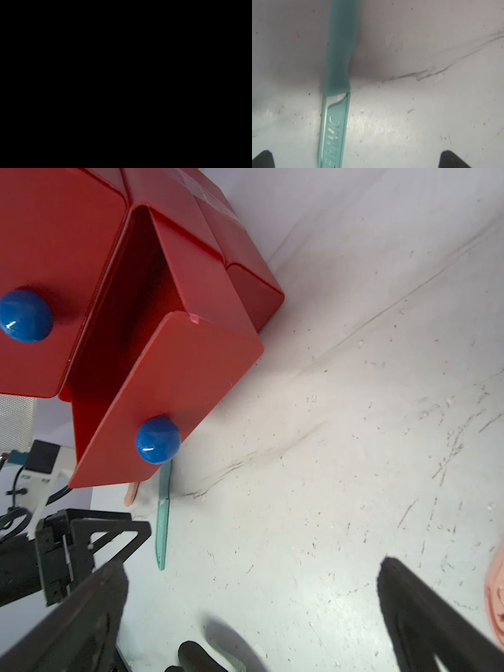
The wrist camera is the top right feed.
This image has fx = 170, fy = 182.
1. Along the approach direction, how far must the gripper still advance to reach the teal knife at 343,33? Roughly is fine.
5 centimeters forward.
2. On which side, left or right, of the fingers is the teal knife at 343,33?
I'd say left.
